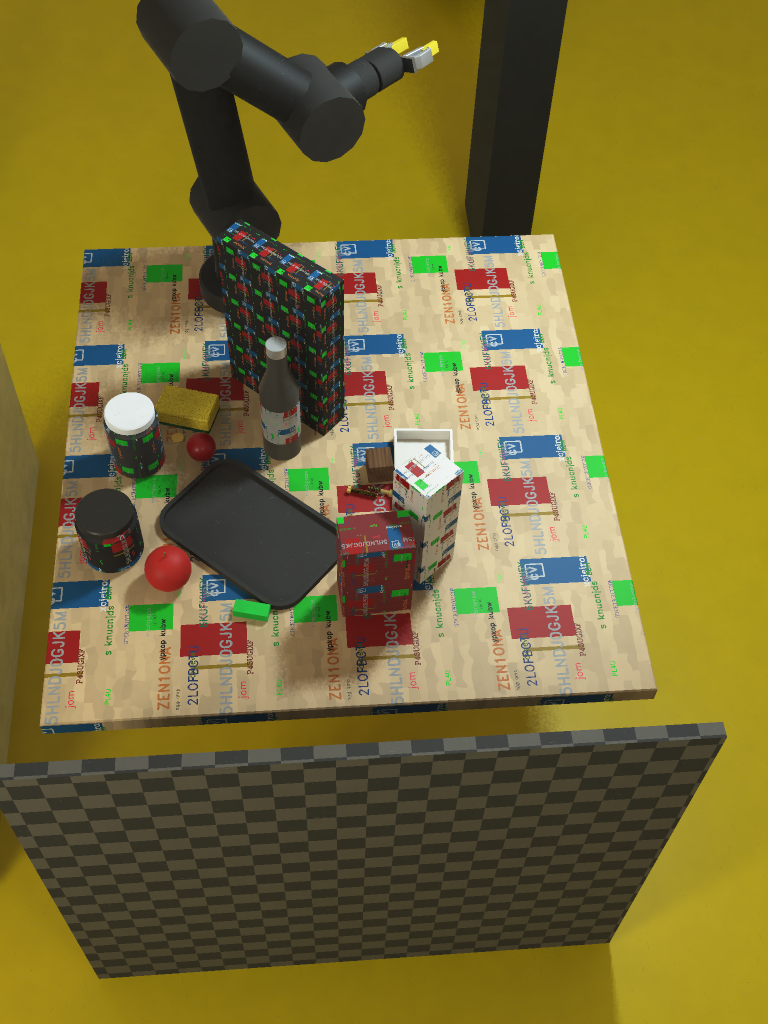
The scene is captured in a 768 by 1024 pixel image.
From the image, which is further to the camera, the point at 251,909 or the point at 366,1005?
the point at 366,1005

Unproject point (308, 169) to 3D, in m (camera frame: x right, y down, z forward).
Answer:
(-0.201, -0.910, 3.293)

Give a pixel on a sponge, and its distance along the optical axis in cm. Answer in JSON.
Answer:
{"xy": [187, 409], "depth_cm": 195.1}

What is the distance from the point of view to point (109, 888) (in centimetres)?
172.5

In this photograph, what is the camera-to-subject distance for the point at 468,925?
198.5cm

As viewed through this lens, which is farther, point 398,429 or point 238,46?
point 398,429

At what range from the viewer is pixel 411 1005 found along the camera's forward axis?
2056mm

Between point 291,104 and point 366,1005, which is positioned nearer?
point 291,104

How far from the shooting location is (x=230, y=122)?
1.834 meters

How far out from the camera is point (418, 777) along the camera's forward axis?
149.7 cm

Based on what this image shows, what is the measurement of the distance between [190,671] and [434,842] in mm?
407

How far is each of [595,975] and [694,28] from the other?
2819 millimetres

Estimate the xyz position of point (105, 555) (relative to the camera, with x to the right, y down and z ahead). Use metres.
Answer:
(-0.396, 0.062, 1.763)

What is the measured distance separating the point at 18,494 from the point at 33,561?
15.1 centimetres

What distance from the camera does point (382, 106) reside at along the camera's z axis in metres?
3.459

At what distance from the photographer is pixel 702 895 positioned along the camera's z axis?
2177 mm

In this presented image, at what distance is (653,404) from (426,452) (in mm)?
1296

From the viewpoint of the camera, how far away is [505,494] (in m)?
1.909
